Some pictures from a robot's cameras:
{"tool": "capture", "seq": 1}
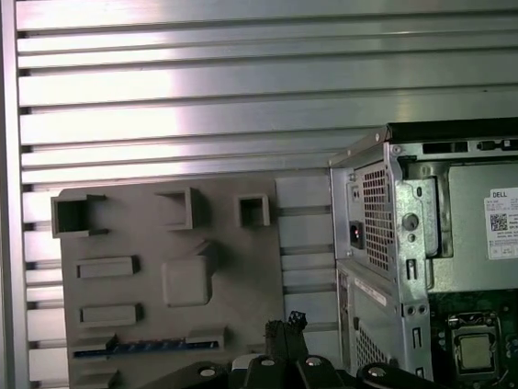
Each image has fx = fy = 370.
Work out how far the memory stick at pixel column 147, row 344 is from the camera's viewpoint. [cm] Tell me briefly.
Somewhere near 35.0 cm.
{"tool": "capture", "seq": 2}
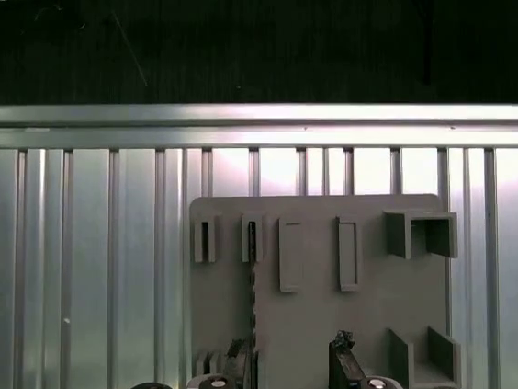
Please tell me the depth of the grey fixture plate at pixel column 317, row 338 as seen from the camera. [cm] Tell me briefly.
About 29.5 cm.
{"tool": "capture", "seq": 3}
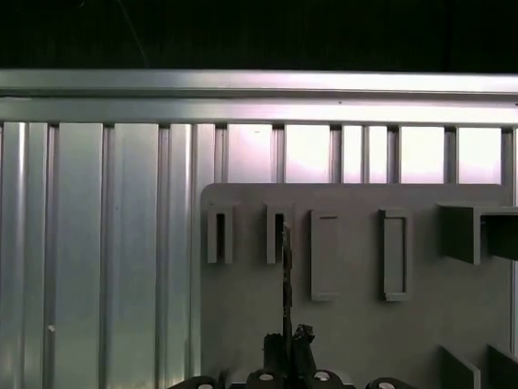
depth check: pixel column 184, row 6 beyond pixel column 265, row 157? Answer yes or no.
Yes
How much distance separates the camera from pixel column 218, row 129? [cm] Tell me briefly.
It's roughly 25.6 cm from the lens.
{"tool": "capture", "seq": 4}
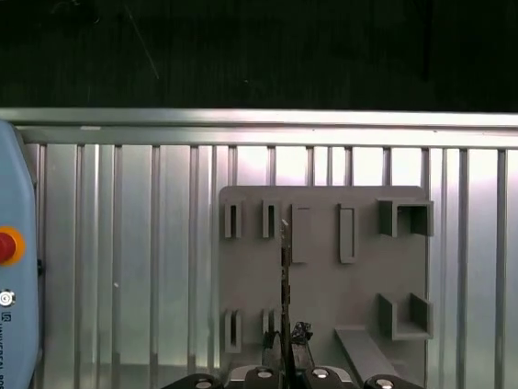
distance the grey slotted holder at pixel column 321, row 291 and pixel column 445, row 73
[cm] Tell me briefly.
106.7 cm
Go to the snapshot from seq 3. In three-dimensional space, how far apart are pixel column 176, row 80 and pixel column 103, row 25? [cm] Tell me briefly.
Looks like 97.3 cm.
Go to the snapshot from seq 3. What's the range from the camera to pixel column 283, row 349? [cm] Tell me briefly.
That's 14.3 cm.
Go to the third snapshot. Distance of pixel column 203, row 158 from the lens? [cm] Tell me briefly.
25.1 cm or so.
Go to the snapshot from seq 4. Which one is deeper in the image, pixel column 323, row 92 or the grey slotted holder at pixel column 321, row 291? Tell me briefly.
Farther: pixel column 323, row 92
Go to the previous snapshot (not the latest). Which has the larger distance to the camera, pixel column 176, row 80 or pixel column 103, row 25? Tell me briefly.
Pixel column 103, row 25 sits farther back.
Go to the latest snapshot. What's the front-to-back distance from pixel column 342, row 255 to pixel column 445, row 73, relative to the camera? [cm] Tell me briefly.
By about 79.6 cm.
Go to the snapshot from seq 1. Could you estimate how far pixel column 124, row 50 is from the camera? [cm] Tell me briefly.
Looks like 37.7 cm.
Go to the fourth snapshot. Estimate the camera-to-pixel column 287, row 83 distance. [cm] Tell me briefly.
Roughly 115.2 cm from the viewpoint.
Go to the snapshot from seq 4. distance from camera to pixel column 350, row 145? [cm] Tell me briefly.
37.3 cm, roughly.
